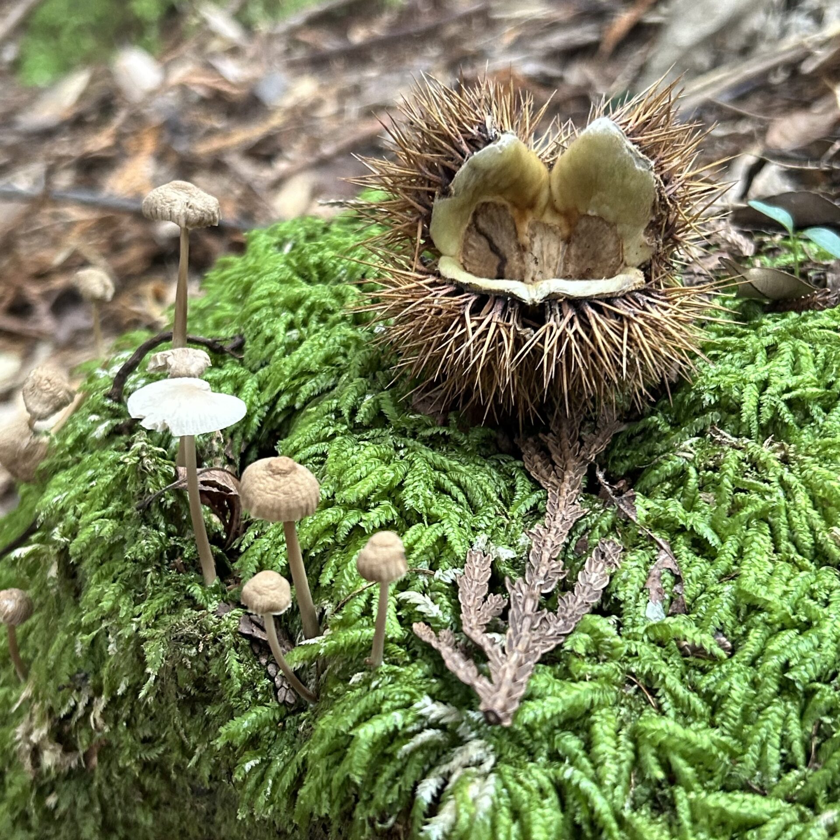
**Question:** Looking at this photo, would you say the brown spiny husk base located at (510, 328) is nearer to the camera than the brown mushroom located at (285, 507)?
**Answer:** No.

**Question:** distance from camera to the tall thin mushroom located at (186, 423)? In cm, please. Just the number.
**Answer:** 20

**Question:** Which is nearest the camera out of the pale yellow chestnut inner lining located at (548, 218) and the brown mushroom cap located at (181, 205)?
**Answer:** brown mushroom cap

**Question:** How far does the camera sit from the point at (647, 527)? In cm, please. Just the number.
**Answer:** 23

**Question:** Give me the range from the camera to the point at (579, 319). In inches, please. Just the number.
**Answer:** 9

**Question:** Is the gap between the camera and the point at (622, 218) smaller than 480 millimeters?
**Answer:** Yes.

